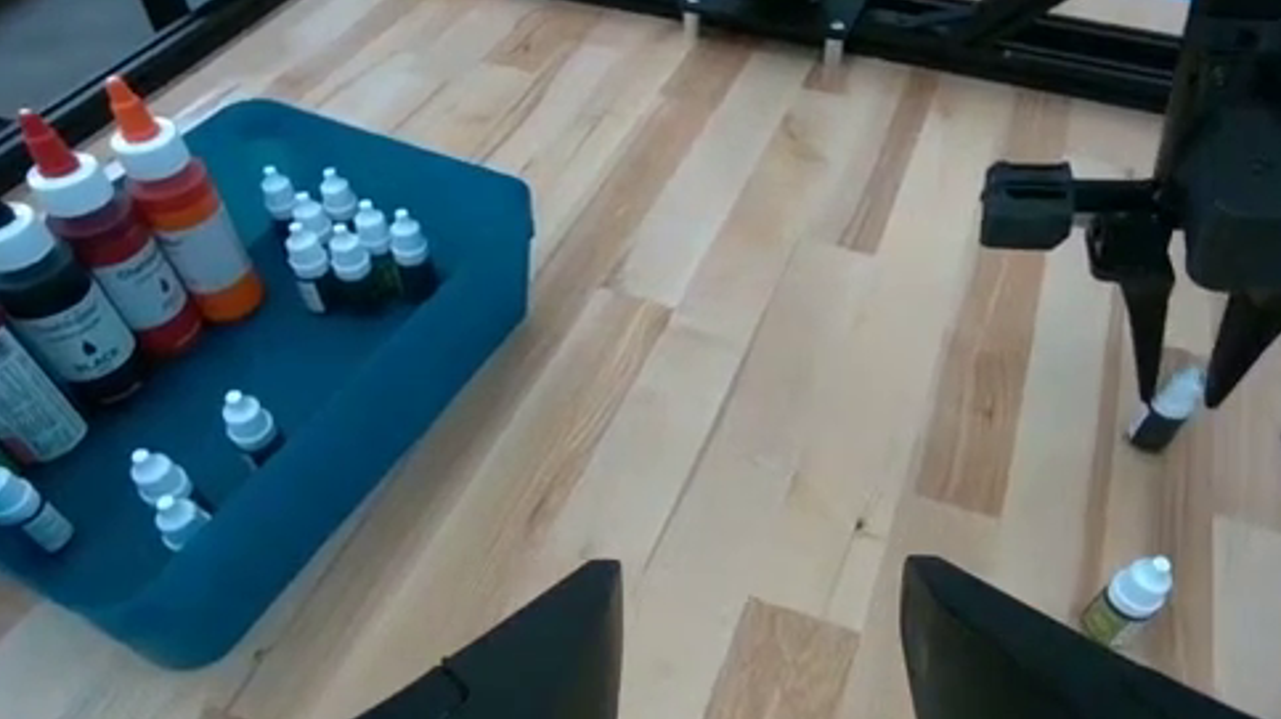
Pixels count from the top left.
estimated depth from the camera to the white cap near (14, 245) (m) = 0.331
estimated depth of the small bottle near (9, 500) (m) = 0.326
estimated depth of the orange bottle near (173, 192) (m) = 0.379
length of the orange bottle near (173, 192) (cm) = 11.9
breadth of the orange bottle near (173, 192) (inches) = 1.3
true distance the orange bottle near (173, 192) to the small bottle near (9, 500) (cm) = 14.7
